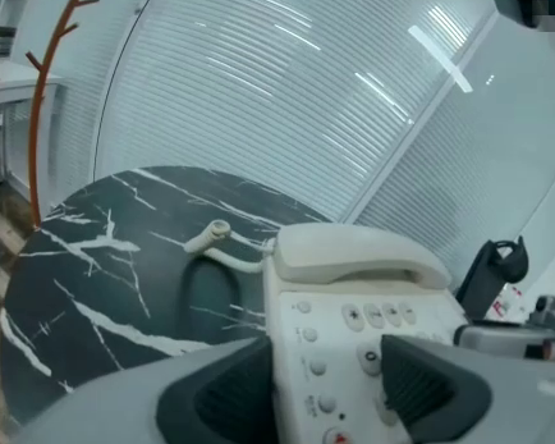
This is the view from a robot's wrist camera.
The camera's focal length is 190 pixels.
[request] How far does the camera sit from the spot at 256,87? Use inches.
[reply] 23.4 inches
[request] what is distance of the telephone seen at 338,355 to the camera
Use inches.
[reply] 3.2 inches
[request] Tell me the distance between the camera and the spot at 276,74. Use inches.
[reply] 22.6 inches
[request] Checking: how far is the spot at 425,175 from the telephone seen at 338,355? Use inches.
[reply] 33.5 inches
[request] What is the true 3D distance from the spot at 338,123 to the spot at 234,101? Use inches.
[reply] 14.0 inches
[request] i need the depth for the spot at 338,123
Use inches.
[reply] 24.4 inches
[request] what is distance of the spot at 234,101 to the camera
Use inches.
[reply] 24.3 inches
